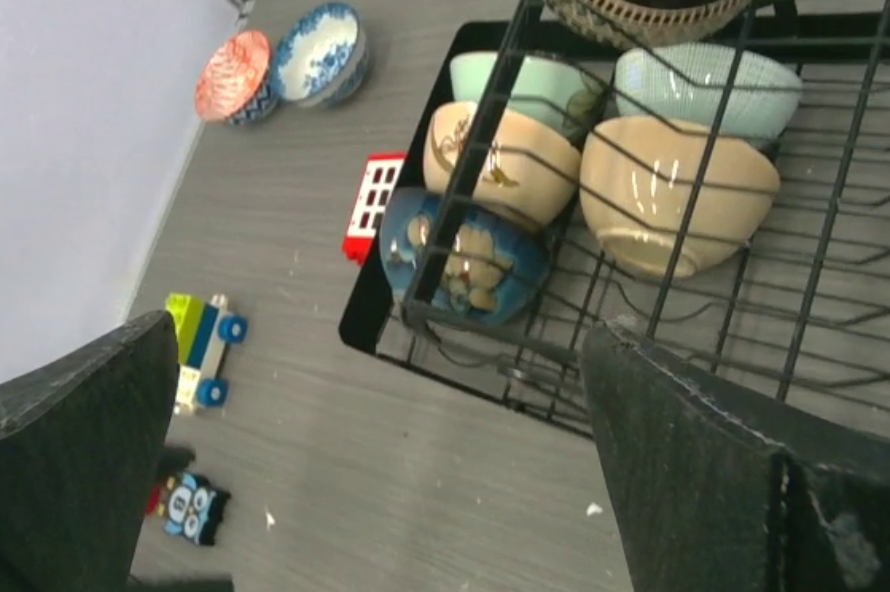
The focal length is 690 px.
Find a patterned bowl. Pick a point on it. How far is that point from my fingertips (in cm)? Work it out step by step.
Where the fingertips would meet: pixel (377, 331), depth ~ 14.9 cm
Patterned bowl: pixel (322, 59), depth ~ 74.3 cm
Forward = object depth - fingertip depth = 74.3 - 14.9 = 59.4 cm
Right of the fingertips ~ -7.1 cm
Down from the fingertips ~ -22.1 cm
Straight-line distance = sqrt(forward**2 + right**2 + down**2) = sqrt(59.4**2 + (-7.1)**2 + (-22.1)**2) = 63.8 cm
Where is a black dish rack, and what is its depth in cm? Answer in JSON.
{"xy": [884, 311], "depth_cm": 38.5}
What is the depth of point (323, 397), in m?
0.60
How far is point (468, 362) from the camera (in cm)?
53.1
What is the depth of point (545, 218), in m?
0.47
